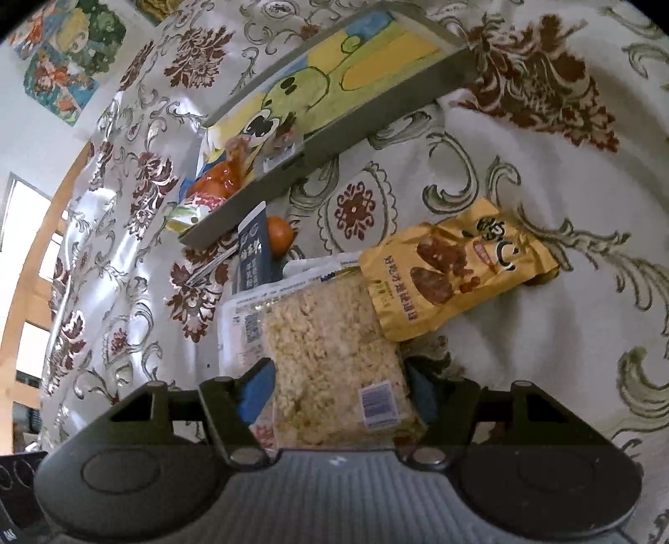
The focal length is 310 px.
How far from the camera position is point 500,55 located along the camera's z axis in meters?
0.17

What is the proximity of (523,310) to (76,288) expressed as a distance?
0.67 m

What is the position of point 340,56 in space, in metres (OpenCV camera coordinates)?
(0.003, -0.318, 0.334)

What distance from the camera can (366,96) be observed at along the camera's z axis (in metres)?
0.27

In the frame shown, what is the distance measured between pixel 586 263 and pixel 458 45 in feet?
0.69

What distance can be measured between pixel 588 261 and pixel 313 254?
187 mm

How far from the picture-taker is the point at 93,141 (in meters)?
0.62

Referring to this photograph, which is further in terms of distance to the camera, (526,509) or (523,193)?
(523,193)

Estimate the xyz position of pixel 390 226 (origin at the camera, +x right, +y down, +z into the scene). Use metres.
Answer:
(0.034, -0.043, 0.203)

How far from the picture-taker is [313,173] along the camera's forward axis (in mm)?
279

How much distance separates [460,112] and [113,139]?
2.483ft

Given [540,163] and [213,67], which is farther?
[213,67]

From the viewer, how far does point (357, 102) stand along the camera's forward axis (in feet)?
0.91

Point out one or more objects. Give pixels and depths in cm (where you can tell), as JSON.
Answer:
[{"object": "small orange fruit", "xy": [279, 234], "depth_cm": 24.9}, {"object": "yellow snack bag", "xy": [456, 268]}, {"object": "orange-sauce packet", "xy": [221, 178], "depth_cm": 32.3}, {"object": "carton", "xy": [253, 255], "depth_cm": 24.8}, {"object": "grey tray", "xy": [334, 142], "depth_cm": 25.1}]

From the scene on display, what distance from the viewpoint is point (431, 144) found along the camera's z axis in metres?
0.20

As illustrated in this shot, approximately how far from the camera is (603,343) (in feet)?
0.37

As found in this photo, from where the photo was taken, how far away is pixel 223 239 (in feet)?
1.09

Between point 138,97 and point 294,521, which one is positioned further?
point 138,97
